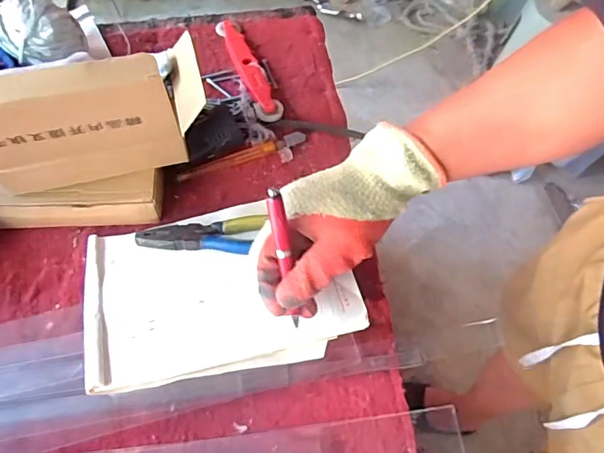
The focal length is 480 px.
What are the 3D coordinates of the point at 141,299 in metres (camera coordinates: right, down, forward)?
(-0.156, 0.071, 0.464)

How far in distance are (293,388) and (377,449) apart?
0.302 ft

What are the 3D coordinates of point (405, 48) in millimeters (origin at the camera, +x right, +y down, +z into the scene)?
(387, -670, 1834)

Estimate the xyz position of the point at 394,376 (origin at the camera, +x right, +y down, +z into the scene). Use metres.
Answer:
(0.089, 0.145, 0.470)

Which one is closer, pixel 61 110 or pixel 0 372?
pixel 61 110

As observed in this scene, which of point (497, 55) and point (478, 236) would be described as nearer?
point (478, 236)

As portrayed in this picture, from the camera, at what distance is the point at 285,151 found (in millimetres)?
574

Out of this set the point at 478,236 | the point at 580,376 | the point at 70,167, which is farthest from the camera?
the point at 478,236

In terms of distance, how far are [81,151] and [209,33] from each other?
29.8 cm

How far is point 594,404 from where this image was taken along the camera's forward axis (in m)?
0.537

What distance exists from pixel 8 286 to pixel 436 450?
1.092 metres

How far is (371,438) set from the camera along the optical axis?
0.442 metres

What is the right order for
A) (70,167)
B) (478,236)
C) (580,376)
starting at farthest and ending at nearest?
(478,236) → (580,376) → (70,167)

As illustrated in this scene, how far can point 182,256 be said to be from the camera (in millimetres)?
503

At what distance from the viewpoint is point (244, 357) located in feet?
1.457

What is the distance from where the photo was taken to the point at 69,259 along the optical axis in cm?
51.1

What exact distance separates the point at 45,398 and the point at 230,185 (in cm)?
28.4

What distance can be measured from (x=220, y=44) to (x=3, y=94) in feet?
1.168

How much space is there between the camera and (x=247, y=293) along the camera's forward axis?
468 mm

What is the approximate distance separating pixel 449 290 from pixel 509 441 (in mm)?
402

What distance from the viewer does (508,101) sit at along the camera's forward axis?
40.1 cm

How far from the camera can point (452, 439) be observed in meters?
1.242

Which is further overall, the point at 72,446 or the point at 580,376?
the point at 580,376
